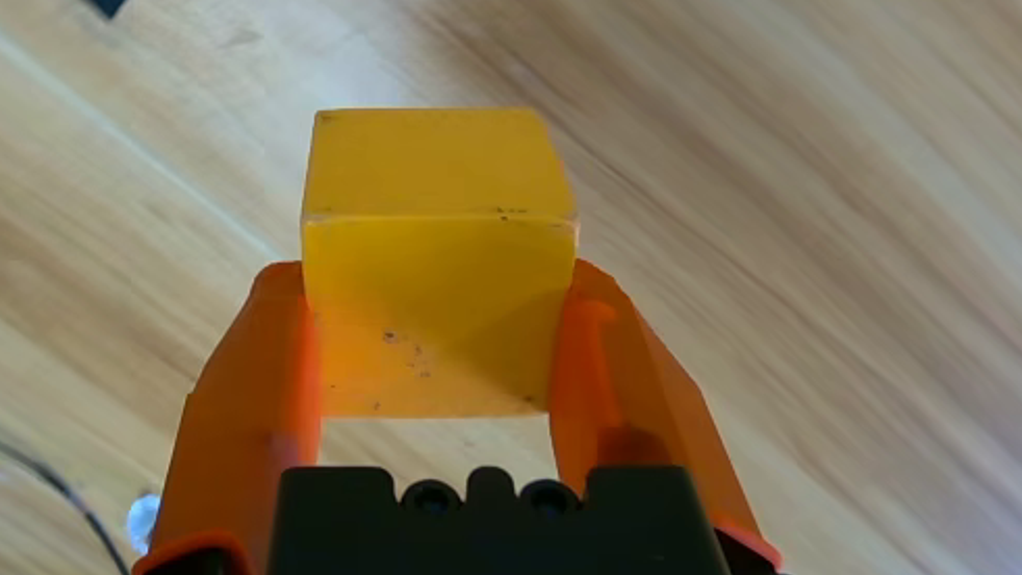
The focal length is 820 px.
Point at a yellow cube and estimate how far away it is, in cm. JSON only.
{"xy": [436, 217], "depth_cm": 12.0}
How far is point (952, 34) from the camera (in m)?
0.232
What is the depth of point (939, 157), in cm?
24.6
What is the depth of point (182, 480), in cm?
9.7
